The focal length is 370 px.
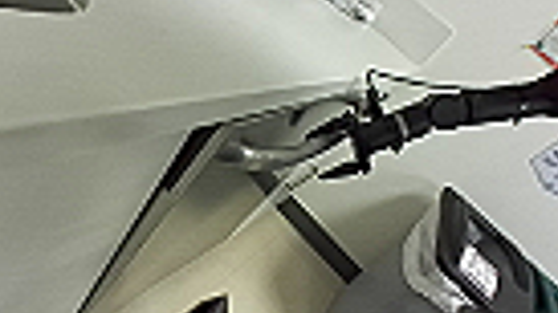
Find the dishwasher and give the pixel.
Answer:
(197,217)

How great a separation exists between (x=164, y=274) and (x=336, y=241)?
0.877 meters

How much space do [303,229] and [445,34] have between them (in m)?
0.974

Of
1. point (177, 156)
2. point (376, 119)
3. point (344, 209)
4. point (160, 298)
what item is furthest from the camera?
point (344, 209)

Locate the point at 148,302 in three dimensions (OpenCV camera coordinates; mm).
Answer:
(-388, 437, 1103)

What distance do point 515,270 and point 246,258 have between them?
88.9 cm

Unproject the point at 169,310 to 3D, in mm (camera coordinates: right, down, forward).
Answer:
(-333, 469, 1122)

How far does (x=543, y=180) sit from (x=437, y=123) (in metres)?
0.816

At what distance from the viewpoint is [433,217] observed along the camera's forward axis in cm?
112.5

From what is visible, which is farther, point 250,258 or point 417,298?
point 250,258

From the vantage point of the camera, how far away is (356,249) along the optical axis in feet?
5.226

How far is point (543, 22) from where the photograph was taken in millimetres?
1126

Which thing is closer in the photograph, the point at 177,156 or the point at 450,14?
the point at 177,156

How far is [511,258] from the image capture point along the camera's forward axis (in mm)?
1104

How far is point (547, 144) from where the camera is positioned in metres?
1.196

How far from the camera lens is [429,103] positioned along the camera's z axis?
2.234 feet

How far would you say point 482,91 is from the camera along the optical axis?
651mm

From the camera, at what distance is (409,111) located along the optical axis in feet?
2.258
